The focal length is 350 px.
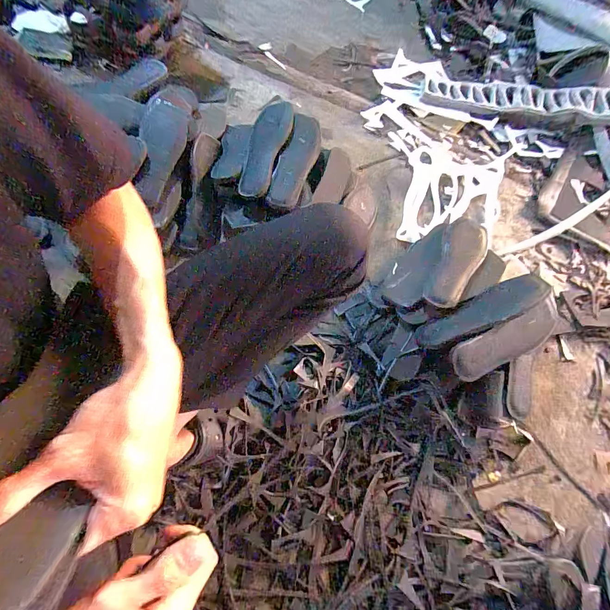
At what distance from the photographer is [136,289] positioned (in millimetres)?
298

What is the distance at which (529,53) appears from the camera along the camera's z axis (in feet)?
3.58

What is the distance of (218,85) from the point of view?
0.93 meters

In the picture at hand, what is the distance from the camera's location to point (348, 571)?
55.1cm

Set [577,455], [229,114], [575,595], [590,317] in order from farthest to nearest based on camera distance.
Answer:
1. [229,114]
2. [590,317]
3. [577,455]
4. [575,595]

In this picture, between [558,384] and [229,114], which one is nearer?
[558,384]

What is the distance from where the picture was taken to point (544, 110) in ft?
3.32

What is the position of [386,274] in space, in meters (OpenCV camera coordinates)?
(0.171, -0.064, 0.742)

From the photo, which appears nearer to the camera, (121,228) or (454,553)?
(121,228)

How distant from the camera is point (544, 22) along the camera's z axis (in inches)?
42.12

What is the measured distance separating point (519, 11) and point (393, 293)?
104.2cm

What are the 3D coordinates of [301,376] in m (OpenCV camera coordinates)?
(-0.006, 0.128, 0.623)

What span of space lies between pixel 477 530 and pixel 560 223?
0.73 meters

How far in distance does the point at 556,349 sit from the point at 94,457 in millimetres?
855

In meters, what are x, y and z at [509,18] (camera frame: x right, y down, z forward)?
(0.628, -0.879, 1.078)

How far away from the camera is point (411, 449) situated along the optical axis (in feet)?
2.05

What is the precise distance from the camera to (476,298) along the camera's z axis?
65.6 cm

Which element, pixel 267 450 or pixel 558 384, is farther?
pixel 558 384

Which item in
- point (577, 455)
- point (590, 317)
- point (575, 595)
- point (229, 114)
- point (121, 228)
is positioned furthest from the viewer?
point (229, 114)

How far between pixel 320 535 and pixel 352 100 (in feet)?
3.54

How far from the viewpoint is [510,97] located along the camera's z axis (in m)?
1.06

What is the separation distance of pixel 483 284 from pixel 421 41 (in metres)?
0.97

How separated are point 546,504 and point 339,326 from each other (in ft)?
1.60
